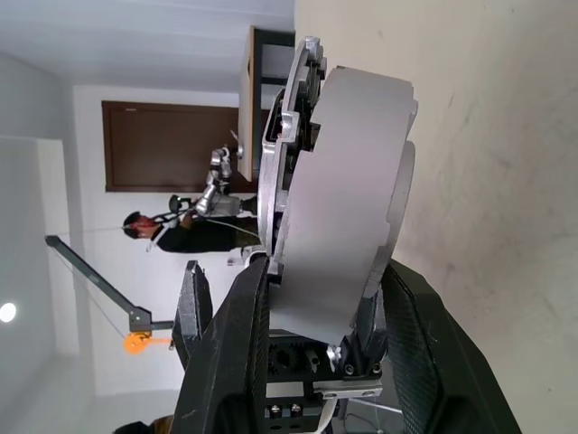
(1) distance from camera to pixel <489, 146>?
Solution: 0.168 m.
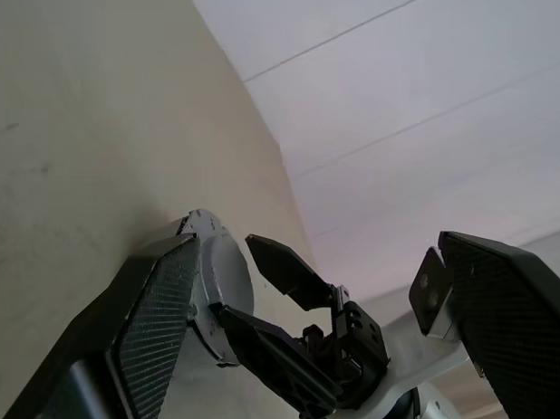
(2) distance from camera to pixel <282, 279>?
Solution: 0.239 m.
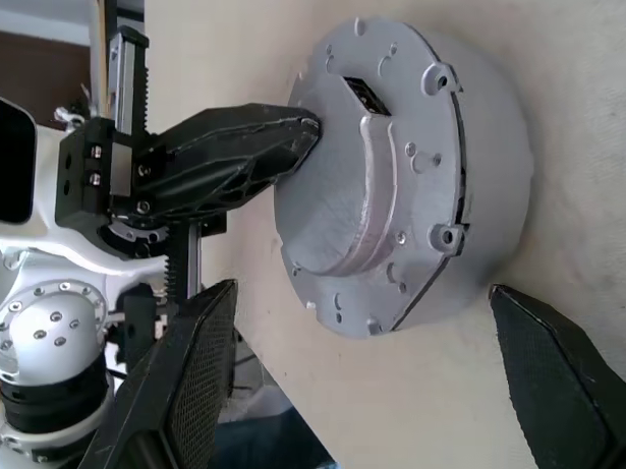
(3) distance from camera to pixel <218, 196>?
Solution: 0.131 m.
